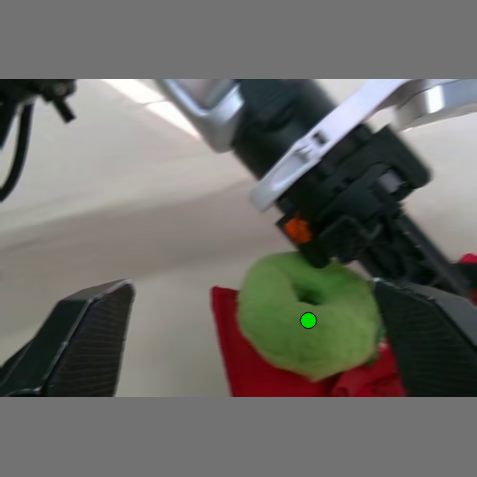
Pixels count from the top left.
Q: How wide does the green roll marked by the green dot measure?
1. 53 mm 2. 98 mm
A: 1
